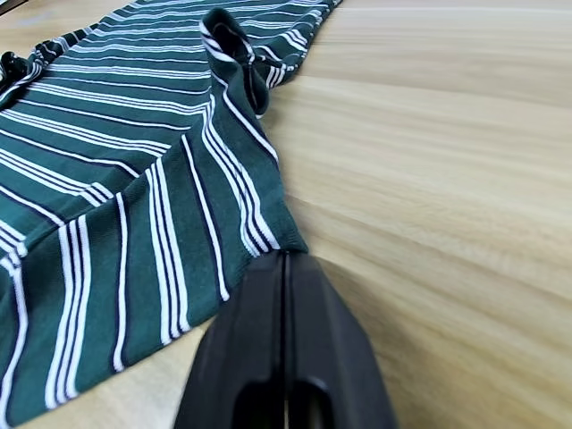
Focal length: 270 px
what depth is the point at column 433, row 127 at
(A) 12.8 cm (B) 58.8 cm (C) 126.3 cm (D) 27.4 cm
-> A
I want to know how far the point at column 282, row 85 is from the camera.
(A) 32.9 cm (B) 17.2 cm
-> B
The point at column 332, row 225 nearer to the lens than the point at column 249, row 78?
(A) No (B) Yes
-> B
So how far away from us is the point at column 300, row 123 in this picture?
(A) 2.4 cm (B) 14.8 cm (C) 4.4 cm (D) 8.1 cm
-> B
